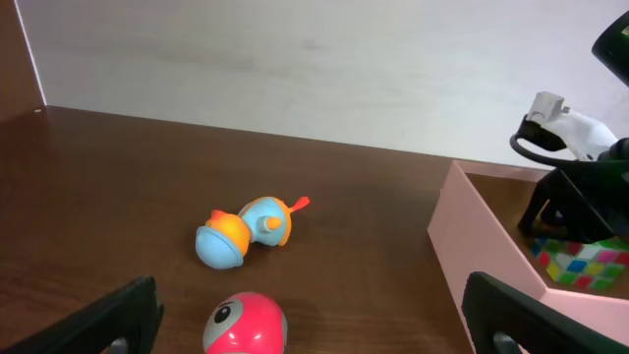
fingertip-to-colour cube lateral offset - Right: 25.5 centimetres
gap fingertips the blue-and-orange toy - 24.1 centimetres
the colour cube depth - 29.9 centimetres
